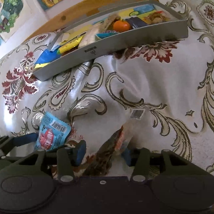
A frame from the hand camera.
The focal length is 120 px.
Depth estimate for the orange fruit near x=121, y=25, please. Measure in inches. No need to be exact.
8 in
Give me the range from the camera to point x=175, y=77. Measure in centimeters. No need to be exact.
14 cm
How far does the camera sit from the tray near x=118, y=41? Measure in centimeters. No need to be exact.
19 cm
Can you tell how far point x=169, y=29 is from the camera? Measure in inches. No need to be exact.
6 in
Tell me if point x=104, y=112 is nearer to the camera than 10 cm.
No
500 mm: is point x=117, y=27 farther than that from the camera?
No
